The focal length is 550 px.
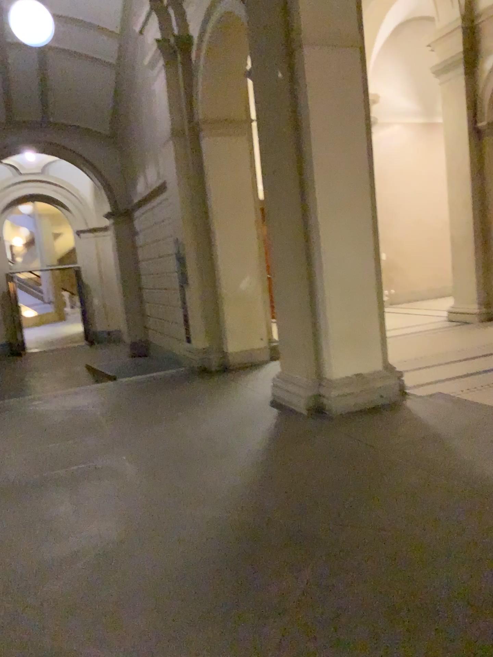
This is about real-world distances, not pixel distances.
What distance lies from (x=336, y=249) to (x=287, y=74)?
61.1 inches

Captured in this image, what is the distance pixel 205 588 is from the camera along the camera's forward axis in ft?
7.77

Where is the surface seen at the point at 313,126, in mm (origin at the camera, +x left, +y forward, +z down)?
(-578, 4641, -1665)

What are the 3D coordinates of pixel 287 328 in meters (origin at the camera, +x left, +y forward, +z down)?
(-0.39, 4.97, 0.07)

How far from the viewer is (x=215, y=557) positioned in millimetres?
2607

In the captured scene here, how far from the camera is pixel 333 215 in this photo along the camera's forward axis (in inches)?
185

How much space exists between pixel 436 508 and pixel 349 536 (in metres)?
0.53

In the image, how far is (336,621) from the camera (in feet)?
6.80

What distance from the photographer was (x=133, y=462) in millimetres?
4023

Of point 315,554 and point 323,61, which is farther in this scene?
point 323,61

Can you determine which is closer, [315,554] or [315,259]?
[315,554]

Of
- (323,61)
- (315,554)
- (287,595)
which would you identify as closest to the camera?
(287,595)

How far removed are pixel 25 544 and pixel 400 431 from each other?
104 inches

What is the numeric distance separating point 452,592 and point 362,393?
2654 millimetres

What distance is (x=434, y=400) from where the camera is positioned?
4730 mm

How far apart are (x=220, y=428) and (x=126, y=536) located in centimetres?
182

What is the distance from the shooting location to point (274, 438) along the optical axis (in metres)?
4.27

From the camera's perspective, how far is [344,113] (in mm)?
4688

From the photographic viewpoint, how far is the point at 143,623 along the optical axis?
85.7 inches

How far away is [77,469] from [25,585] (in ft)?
4.72

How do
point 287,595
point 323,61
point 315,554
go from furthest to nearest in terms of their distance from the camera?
point 323,61
point 315,554
point 287,595

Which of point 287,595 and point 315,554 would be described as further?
point 315,554

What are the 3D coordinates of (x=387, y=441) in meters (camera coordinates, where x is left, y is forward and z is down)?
(-1.02, 3.92, 0.86)
